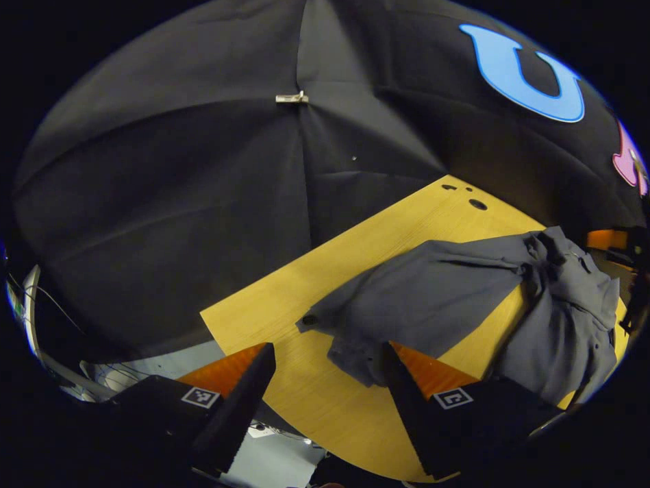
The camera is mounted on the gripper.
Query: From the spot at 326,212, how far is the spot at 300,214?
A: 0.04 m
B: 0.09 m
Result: B
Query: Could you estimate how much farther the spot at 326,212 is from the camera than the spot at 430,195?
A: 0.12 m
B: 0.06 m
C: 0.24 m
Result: C
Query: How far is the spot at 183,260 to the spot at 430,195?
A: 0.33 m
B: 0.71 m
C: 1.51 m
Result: B
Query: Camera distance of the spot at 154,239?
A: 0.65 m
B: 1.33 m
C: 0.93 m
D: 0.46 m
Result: D
